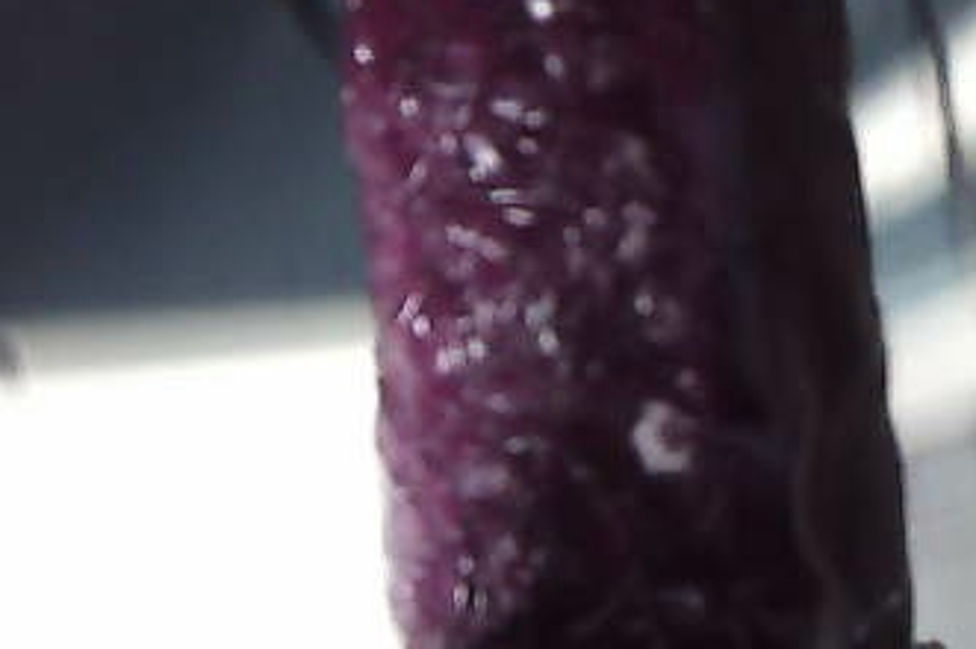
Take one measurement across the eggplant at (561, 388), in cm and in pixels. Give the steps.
Physical size: about 3.8 cm
Opposite edges: (378, 407), (883, 357)
Size in the image = sqrt((883 - 378)^2 + (407 - 357)^2) = 507 px
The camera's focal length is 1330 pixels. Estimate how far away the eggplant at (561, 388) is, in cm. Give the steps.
Distance = focal length * physical size / size in the image = 1330 * 3.8 / 507 = 10.0 cm
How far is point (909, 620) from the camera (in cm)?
11.0
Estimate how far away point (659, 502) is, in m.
0.095
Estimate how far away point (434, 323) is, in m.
0.095
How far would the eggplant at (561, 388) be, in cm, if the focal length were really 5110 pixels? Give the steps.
Distance = focal length * physical size / size in the image = 5110 * 3.8 / 507 = 38.3 cm
